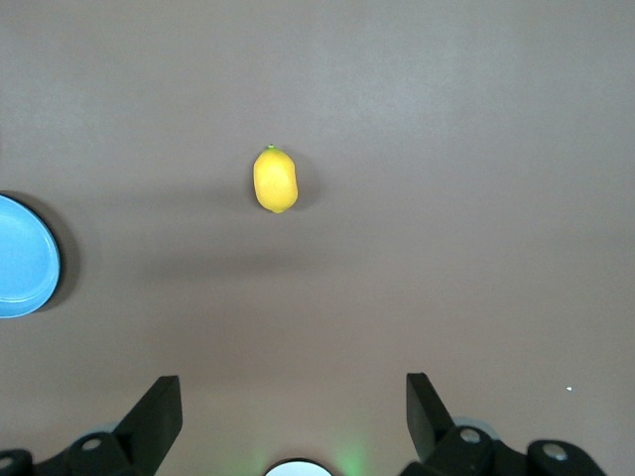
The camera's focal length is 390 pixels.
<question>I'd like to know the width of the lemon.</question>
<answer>0.054 metres</answer>
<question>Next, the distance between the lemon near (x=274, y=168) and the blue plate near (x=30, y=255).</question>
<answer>0.409 metres</answer>
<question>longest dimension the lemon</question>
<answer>0.086 metres</answer>
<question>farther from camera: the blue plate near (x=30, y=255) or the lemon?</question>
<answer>the blue plate</answer>
